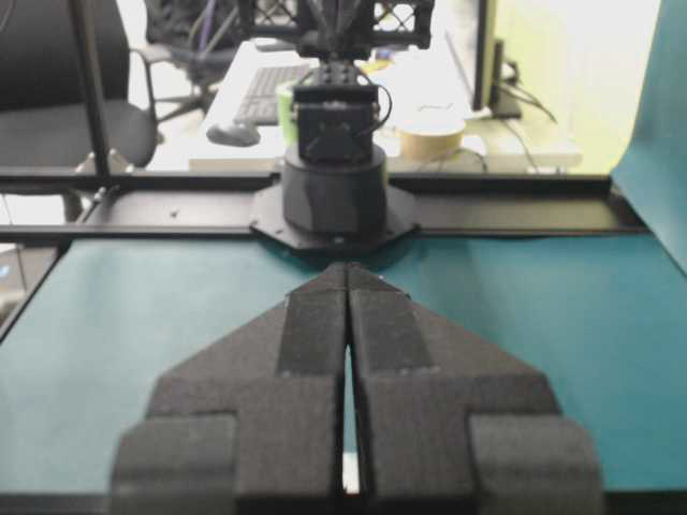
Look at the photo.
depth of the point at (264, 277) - 20.8 inches
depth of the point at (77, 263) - 21.5 inches
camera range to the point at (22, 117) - 62.8 inches
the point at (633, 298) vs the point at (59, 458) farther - the point at (633, 298)
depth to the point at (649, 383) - 16.2 inches
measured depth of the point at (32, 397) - 16.0 inches
